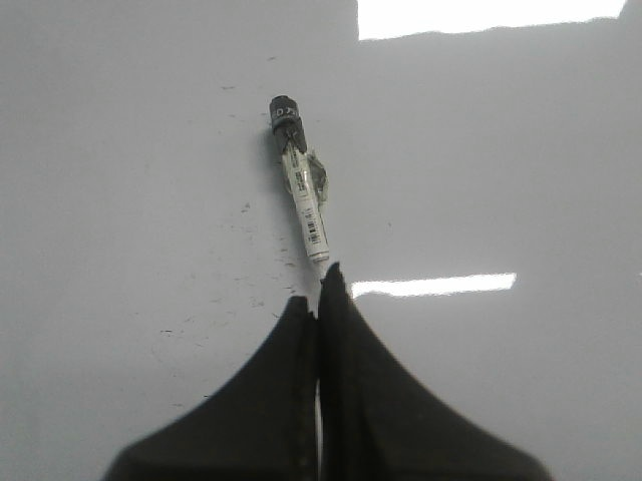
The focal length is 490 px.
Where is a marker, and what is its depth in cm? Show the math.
Pixel: (304, 172)
Endpoints: (288, 190), (325, 181)
Size in the image = sqrt((325 - 288)^2 + (190 - 181)^2) = 38 px
Actual size ≈ 2.7 cm
Depth = focal length * actual size / size in the image = 490 * 2.7 / 38 = 34.8 cm
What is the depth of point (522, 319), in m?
0.334
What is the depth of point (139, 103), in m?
0.362
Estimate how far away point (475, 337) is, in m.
0.331
